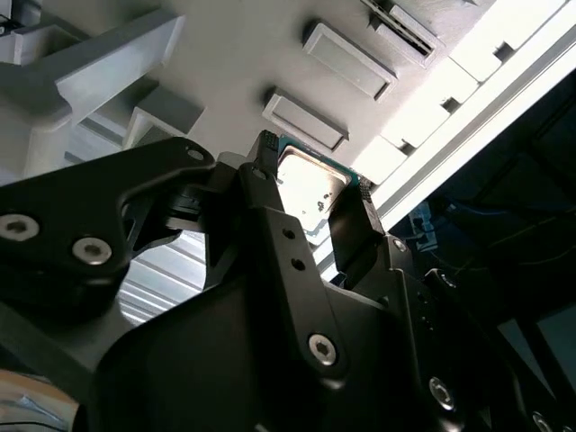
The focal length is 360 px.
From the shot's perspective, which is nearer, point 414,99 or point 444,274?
point 444,274

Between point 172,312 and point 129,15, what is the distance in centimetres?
20.9

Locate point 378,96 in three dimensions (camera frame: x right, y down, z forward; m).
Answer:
(0.055, -0.071, 0.215)

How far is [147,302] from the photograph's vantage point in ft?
1.300

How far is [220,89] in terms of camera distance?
23.2 cm

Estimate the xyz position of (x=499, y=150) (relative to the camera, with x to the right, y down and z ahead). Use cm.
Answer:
(66.2, -19.8, 109.8)

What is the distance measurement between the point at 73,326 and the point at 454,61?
0.778 feet

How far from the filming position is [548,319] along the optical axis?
1100 millimetres

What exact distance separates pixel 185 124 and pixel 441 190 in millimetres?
1146

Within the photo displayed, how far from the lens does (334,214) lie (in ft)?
0.518

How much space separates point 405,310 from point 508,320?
1.774 meters

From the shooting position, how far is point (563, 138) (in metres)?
1.056

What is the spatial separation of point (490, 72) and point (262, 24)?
142 millimetres

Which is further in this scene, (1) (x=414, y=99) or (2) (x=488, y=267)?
(2) (x=488, y=267)

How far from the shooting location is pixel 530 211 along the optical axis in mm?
1074

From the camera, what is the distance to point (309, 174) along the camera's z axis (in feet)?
0.477

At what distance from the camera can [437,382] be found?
71mm

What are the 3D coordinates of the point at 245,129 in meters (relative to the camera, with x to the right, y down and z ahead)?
(-0.029, -0.059, 0.247)

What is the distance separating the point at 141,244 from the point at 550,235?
156.1cm

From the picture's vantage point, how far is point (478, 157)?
1120 mm

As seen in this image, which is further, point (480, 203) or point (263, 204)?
point (480, 203)

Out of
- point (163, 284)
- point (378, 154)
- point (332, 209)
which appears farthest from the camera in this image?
point (163, 284)

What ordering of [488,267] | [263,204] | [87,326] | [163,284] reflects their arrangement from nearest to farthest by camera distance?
[87,326] → [263,204] → [163,284] → [488,267]
